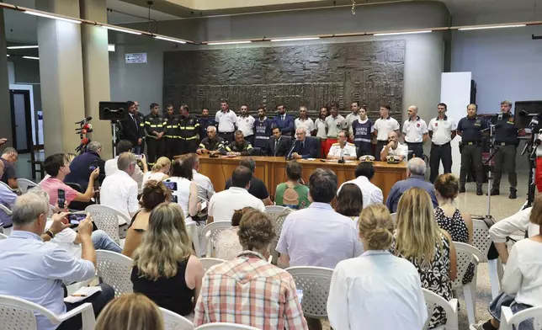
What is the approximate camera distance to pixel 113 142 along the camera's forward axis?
386 inches

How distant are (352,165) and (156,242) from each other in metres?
5.35

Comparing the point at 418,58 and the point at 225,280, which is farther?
the point at 418,58

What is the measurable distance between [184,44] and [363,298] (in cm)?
1197

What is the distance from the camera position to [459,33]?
11742 millimetres

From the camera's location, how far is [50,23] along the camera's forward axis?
30.0ft

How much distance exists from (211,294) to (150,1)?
9974 millimetres

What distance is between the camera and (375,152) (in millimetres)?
10195

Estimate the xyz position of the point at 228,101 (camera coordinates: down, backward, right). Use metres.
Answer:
(-1.71, -12.50, -1.14)

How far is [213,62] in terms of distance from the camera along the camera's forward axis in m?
12.6

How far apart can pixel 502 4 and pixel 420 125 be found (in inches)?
151

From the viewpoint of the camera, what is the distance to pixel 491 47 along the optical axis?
11.5m

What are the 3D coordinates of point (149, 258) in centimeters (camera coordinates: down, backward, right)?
(48, -241, -63)

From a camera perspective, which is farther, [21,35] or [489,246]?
[21,35]

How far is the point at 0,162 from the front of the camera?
17.3ft

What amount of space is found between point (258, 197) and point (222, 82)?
8060 mm

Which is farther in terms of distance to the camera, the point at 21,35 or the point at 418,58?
the point at 21,35

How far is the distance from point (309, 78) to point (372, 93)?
64.6 inches

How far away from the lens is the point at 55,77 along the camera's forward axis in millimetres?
9227

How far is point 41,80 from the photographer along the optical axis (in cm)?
938

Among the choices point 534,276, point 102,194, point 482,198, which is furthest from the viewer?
point 482,198

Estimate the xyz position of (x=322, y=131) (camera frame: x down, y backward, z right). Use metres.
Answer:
(-0.78, -10.83, 1.21)

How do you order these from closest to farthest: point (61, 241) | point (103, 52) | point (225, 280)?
point (225, 280), point (61, 241), point (103, 52)
